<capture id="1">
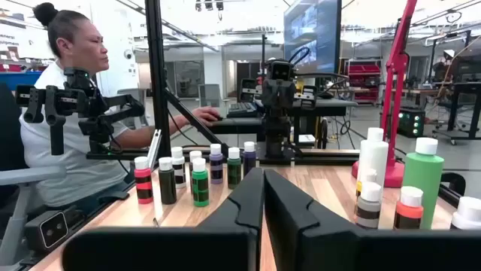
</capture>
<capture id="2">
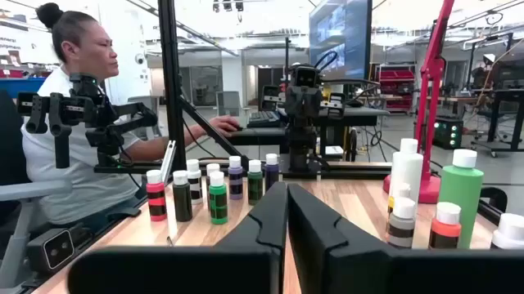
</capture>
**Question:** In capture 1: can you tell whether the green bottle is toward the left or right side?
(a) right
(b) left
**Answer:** a

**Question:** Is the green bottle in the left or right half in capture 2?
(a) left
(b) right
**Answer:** b

